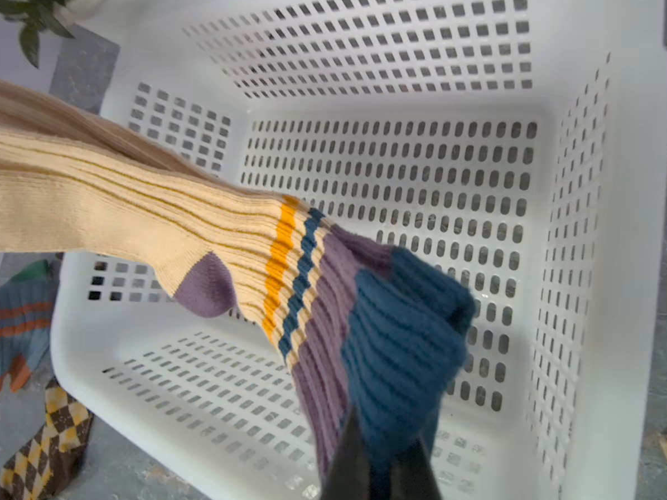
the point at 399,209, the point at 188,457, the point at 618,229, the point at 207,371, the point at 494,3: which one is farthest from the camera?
the point at 207,371

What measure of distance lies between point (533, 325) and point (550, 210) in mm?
64

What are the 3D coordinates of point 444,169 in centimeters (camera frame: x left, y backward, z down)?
(-7.8, -25.2, -5.3)

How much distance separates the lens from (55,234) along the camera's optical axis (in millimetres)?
202

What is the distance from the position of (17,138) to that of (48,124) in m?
0.020

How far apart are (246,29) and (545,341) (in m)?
0.259

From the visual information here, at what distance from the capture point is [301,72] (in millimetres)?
283

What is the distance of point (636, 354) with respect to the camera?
0.365 feet

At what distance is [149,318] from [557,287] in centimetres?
31.6

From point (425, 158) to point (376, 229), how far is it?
60 millimetres

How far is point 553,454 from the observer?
148 mm

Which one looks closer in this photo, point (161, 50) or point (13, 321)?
point (161, 50)

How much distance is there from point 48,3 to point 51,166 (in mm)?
151

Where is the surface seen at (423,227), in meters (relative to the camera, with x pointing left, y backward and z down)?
(-0.064, -0.256, -0.016)

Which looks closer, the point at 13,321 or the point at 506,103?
the point at 506,103

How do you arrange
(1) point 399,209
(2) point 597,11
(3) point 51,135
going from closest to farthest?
(2) point 597,11 → (3) point 51,135 → (1) point 399,209

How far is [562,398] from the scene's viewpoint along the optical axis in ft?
0.473

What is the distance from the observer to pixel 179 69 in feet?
1.065

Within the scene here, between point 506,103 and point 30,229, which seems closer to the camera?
point 30,229

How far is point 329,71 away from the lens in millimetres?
269

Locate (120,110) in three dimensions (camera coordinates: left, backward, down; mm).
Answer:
(167, -309, -105)

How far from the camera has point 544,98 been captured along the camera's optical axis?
0.214 m

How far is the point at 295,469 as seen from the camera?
21.0 cm
